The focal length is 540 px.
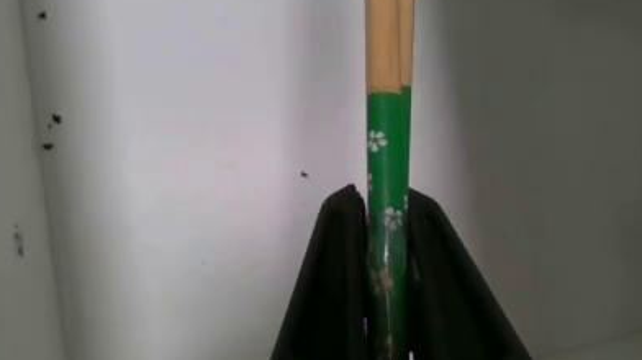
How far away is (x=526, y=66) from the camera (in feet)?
0.92

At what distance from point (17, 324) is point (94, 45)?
133 mm

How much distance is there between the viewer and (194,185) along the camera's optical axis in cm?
24.4

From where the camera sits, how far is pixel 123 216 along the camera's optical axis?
0.24m

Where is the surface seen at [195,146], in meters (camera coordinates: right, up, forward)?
(-0.057, 0.015, 0.246)

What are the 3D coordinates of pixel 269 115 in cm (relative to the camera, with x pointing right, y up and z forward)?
(-2.4, 3.0, 25.4)

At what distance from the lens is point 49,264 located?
21.8 centimetres

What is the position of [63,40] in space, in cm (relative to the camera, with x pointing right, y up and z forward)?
(-11.1, 6.0, 23.9)

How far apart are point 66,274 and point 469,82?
0.700 feet

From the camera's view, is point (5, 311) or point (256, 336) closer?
point (5, 311)

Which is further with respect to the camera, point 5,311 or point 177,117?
point 177,117

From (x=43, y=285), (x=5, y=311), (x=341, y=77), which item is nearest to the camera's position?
(x=5, y=311)

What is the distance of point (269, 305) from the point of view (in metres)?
0.24

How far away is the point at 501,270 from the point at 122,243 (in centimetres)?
18.5

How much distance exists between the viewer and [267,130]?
253 mm

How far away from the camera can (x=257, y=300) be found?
0.792ft

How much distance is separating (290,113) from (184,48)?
0.184ft

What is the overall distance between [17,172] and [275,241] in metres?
0.11

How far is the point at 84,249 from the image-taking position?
0.23m

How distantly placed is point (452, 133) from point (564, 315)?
0.11 meters

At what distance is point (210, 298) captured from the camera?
0.786 ft

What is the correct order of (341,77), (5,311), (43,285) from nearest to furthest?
(5,311), (43,285), (341,77)

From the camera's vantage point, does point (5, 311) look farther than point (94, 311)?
No
